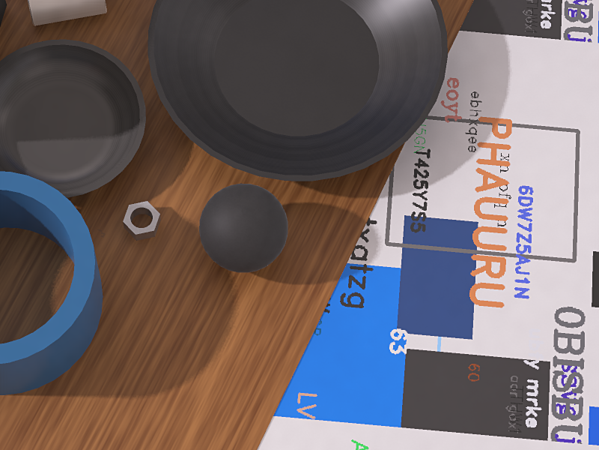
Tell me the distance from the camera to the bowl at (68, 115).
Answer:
about 88.3 centimeters
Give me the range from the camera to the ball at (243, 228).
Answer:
about 82.3 centimeters
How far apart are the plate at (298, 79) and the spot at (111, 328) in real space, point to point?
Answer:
about 16.0 centimeters
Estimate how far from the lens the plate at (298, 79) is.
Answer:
about 89.5 centimeters
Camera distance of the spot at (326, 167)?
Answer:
about 85.9 centimeters
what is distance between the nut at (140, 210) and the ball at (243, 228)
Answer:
about 6.7 centimeters
